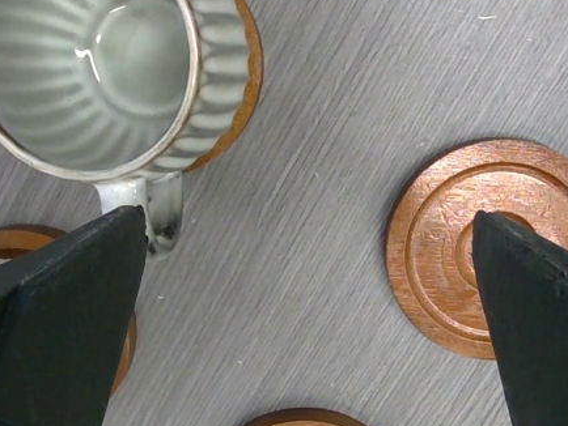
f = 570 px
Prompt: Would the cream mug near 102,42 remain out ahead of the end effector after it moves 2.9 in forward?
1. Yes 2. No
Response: 1

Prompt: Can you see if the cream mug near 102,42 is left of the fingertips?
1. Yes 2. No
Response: 1

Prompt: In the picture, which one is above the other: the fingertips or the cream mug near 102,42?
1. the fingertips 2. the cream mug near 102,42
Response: 2

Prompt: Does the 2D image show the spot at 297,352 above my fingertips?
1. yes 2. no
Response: 2

